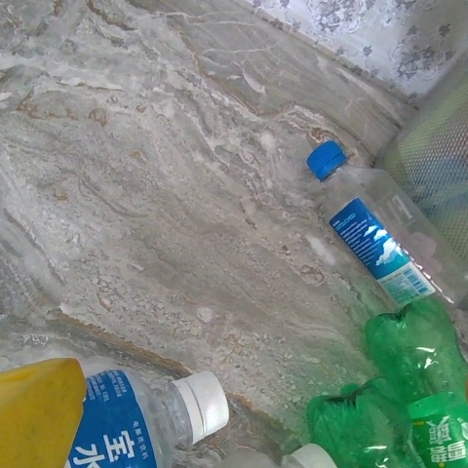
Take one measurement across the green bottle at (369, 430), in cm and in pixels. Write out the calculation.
True span ≈ 5.3 cm
Edge pixels: (320, 445), (409, 419)
Span in pixels = sqrt((409 - 320)^2 + (445 - 419)^2) = 93 px
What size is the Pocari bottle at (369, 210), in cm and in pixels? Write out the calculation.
True span ≈ 14.9 cm
Edge pixels: (316, 148), (440, 295)
Span in pixels = sqrt((440 - 316)^2 + (295 - 148)^2) = 192 px
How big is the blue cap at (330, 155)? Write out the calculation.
True span ≈ 3.1 cm
Edge pixels: (311, 170), (341, 147)
Span in pixels = sqrt((341 - 311)^2 + (170 - 147)^2) = 38 px
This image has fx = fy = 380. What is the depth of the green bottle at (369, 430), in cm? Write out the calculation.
Distance = focal length * true span / span in pixels = 380 * 5.3 / 93 = 21.7 cm
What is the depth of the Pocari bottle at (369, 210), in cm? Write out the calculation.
Distance = focal length * true span / span in pixels = 380 * 14.9 / 192 = 29.5 cm
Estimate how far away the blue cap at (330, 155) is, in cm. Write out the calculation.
Distance = focal length * true span / span in pixels = 380 * 3.1 / 38 = 31.0 cm
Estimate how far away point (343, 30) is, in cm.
45.4
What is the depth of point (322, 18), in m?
0.447
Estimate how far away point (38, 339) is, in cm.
20.6
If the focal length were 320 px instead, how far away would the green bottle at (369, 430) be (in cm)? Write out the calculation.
Distance = focal length * true span / span in pixels = 320 * 5.3 / 93 = 18.2 cm
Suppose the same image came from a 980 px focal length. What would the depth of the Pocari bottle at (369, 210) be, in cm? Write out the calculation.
Distance = focal length * true span / span in pixels = 980 * 14.9 / 192 = 76.1 cm
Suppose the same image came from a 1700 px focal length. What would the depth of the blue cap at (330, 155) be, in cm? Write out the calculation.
Distance = focal length * true span / span in pixels = 1700 * 3.1 / 38 = 138.7 cm
